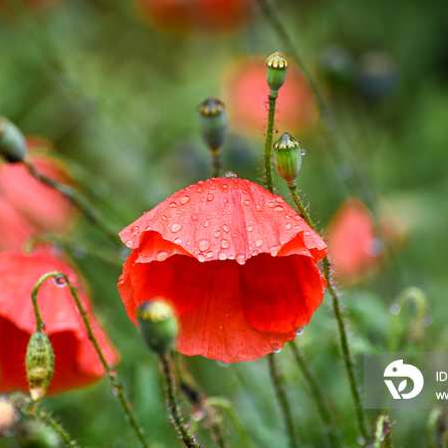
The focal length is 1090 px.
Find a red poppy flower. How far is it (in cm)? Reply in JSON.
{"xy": [226, 267], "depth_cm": 32.9}
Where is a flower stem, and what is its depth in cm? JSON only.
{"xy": [339, 322], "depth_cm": 32.7}
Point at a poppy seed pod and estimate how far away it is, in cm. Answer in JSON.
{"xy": [39, 365], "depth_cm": 30.7}
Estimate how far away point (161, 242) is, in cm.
30.3
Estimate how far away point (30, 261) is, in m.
0.359
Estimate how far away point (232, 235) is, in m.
0.299
